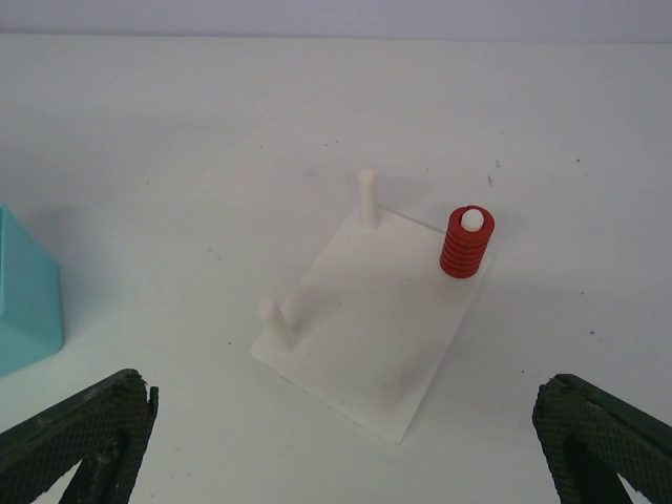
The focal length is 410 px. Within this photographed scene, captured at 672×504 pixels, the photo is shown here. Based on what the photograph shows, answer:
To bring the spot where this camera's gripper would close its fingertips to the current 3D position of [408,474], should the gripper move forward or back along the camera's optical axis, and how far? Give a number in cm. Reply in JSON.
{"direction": "forward", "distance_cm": 15.8}

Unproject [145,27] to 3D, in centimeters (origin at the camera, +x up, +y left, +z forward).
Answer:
(30.2, 25.7, 54.3)

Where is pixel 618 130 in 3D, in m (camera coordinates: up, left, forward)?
(0.121, -0.277, 0.401)

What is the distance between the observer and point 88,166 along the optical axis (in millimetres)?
443

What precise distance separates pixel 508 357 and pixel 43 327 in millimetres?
344

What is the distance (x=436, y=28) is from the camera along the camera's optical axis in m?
0.474

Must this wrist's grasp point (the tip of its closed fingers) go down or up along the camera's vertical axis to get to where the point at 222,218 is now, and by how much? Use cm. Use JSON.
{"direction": "up", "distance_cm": 6.5}

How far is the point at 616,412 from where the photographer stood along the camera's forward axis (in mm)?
69

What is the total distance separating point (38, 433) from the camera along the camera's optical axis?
0.207ft

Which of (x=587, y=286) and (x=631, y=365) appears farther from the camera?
(x=587, y=286)

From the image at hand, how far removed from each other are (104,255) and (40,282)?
58 mm

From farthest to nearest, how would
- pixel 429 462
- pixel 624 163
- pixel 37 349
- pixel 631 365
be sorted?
pixel 624 163, pixel 37 349, pixel 631 365, pixel 429 462

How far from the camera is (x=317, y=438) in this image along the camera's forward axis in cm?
27.0

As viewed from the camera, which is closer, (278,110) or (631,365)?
(631,365)

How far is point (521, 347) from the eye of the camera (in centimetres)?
29.1

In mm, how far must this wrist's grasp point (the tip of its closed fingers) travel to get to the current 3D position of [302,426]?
199

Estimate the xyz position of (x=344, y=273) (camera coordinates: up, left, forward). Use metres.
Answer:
(-0.016, -0.006, 0.331)

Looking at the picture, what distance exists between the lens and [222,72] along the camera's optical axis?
51.8cm

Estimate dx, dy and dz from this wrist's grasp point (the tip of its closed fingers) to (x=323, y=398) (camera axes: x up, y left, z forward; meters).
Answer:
(-0.066, 0.010, 0.185)

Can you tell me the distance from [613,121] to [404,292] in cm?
29.2

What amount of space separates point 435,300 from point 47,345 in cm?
29.6

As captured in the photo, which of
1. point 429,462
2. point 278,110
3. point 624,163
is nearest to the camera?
point 429,462

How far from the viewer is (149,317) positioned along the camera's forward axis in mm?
332

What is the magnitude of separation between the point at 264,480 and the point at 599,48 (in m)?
0.559

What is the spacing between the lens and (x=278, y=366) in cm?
29.6

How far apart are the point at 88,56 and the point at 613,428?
71.4 centimetres

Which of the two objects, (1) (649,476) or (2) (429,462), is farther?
(2) (429,462)
